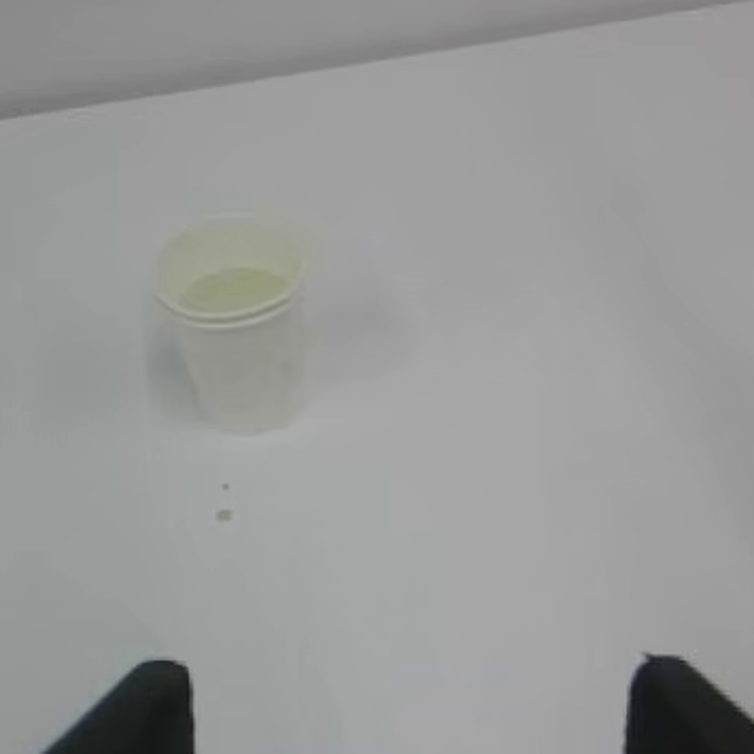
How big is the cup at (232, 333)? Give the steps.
Actual span ≈ 10.5 cm
Edge pixels: (229, 215), (236, 432)
Span in the image = √((236 - 229)² + (432 - 215)²) = 217 px
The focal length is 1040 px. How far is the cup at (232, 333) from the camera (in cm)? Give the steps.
Depth = focal length × actual span / span in the image = 1040 × 10.5 / 217 = 50.3 cm
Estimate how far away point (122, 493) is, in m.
0.502
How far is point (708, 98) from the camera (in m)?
0.705
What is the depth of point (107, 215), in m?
0.650
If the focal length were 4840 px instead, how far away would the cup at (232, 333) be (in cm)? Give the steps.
Depth = focal length × actual span / span in the image = 4840 × 10.5 / 217 = 234.2 cm
